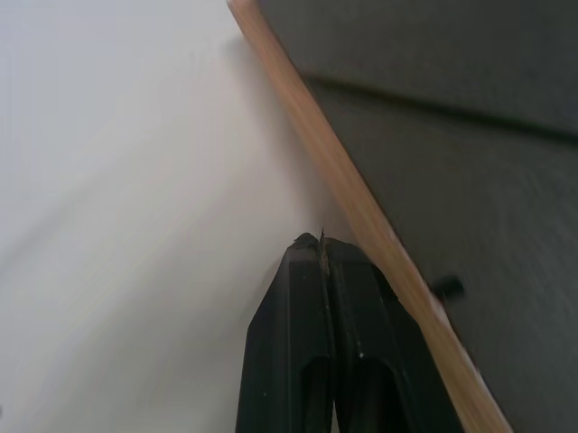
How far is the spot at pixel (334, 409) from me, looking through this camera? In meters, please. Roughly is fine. roughly 0.06m
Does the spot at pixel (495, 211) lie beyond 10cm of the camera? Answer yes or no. no
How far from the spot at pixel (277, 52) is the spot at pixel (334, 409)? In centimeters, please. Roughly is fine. roughly 11cm
